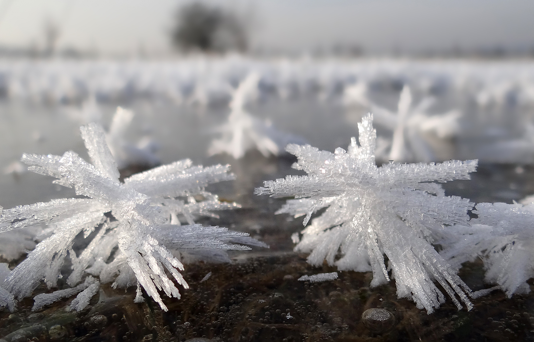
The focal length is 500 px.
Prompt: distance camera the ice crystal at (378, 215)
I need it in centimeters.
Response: 9.0 centimeters.

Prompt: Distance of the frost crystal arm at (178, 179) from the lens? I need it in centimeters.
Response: 9.6 centimeters.

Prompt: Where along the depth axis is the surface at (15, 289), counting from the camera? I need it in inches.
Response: 3.5 inches.

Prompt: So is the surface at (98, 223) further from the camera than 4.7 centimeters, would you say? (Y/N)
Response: Y.

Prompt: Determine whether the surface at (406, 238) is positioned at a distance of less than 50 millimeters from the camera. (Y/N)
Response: N.

